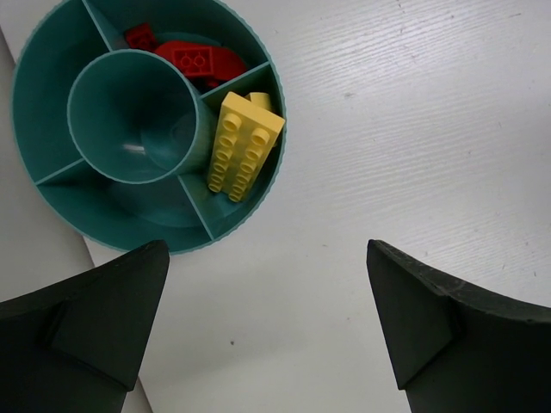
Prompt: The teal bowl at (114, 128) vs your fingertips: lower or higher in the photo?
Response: higher

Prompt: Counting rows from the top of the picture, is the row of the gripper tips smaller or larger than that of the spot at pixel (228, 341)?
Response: smaller

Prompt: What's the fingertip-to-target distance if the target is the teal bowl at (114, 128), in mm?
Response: about 135 mm

